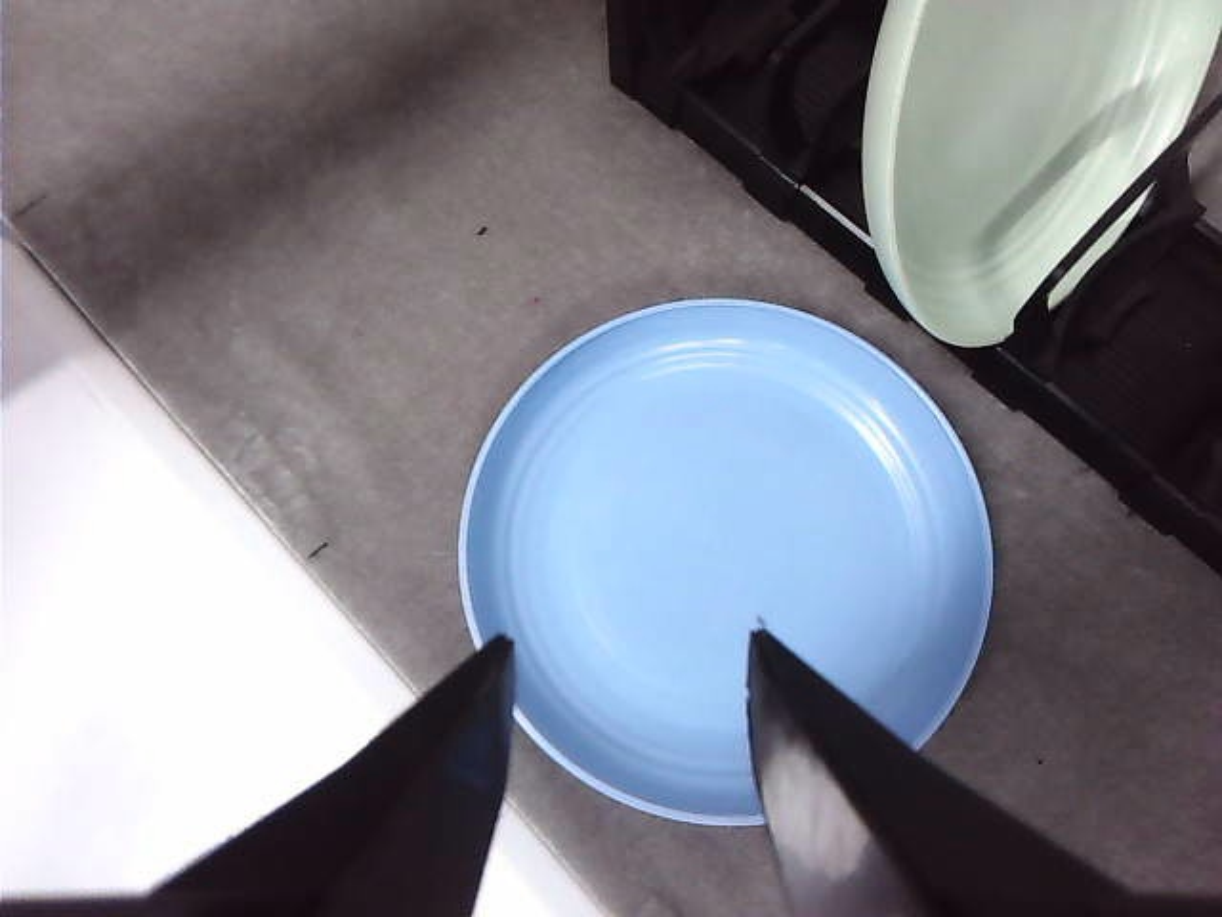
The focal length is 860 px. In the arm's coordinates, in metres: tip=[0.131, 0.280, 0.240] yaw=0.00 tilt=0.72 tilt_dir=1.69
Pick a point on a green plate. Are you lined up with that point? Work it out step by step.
Green plate: pixel (1012, 153)
Spot straight below the gripper: (677, 724)
Offset right in the picture ≈ 0.133 m
Offset up in the picture ≈ 0.212 m
Picture right, in the arm's axes = (cos(yaw), sin(yaw)) = (cos(0.00), sin(0.00)) = (1.000, 0.000)
Picture up, in the arm's axes = (-sin(yaw), cos(yaw)) = (0.000, 1.000)
Move = offset right × picture right + offset up × picture up = 0.133 × (1.000, 0.000) + 0.212 × (0.000, 1.000) = (0.133, 0.212) m
Target = tip + move = (0.131, 0.280) + (0.133, 0.212) = (0.264, 0.492) m
Length of the move = √(0.133² + 0.212²) = 0.250 m
Lined up (within 0.02 m)? 0.250 ≥ 0.02, so no
